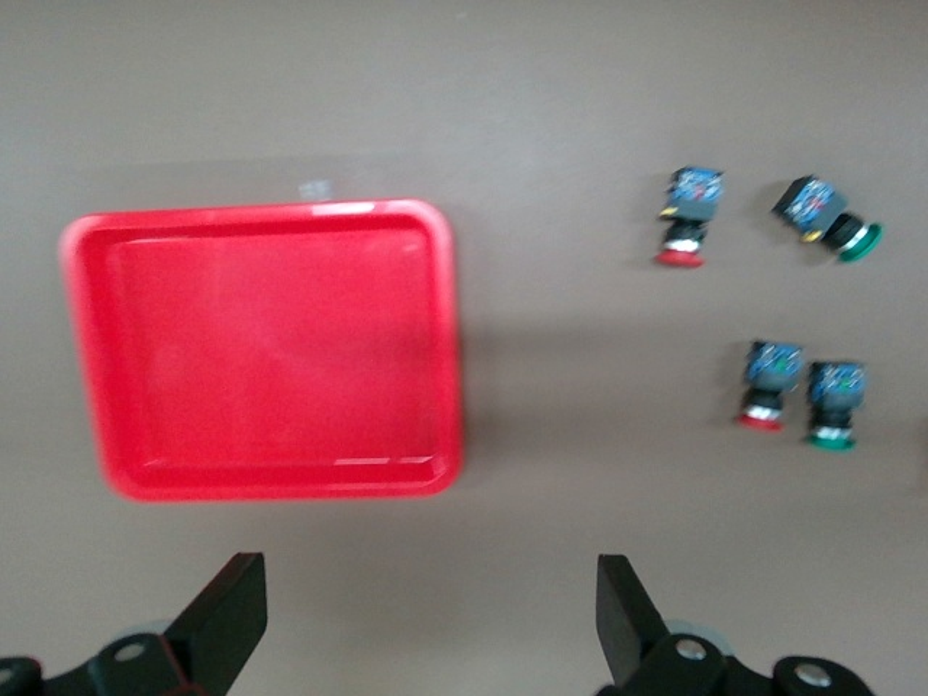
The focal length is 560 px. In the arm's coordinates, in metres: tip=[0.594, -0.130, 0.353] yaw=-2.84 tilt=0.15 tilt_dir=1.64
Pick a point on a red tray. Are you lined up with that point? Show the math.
Red tray: pixel (268, 347)
Spot straight below the gripper: (470, 331)
Gap right in the picture ≈ -0.185 m
Gap up in the picture ≈ -0.012 m
Picture right, in the arm's axes = (cos(yaw), sin(yaw)) = (cos(-2.84), sin(-2.84)) = (-0.955, -0.297)
Picture up, in the arm's axes = (-sin(yaw), cos(yaw)) = (0.297, -0.955)
Move = gap right * picture right + gap up * picture up = -0.185 * (-0.955, -0.297) + (-0.012) * (0.297, -0.955) = (0.173, 0.066) m
Target = tip + move = (0.594, -0.130) + (0.173, 0.066) = (0.767, -0.064) m
Distance to move = sqrt(0.173^2 + 0.066^2) = 0.185 m
Lined up (within 0.02 m)? 0.185 >= 0.02, so no
